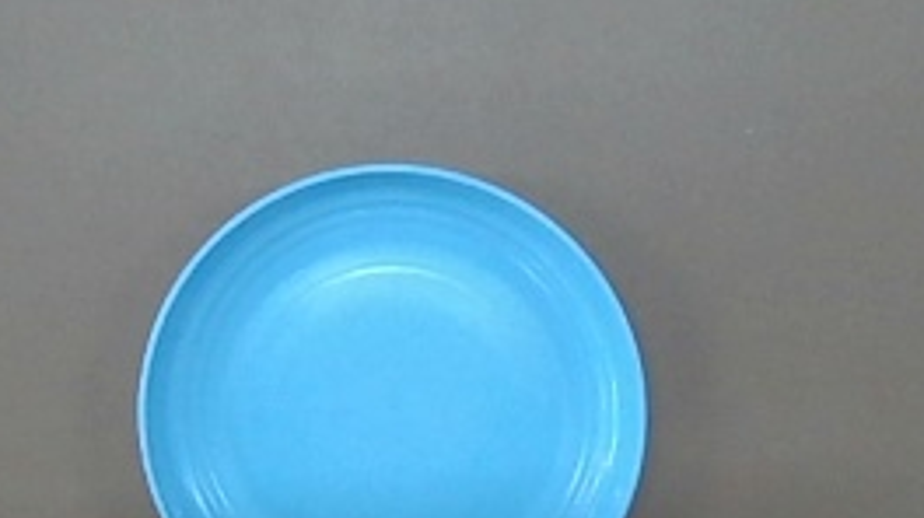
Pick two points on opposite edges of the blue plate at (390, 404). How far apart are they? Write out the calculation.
Real span ≈ 19.5 cm
Opposite edges: (141, 414), (645, 414)
Apparent span = 645 - 141 = 504 px
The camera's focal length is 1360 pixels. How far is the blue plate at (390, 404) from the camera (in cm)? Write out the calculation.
Distance from the camera = focal length * real span / apparent span = 1360 * 19.5 / 504 = 52.6 cm
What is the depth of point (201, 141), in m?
0.535
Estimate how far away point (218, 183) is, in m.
0.538
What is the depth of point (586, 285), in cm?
51.5
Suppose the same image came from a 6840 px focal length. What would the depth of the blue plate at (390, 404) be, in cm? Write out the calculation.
Distance from the camera = focal length * real span / apparent span = 6840 * 19.5 / 504 = 264.6 cm
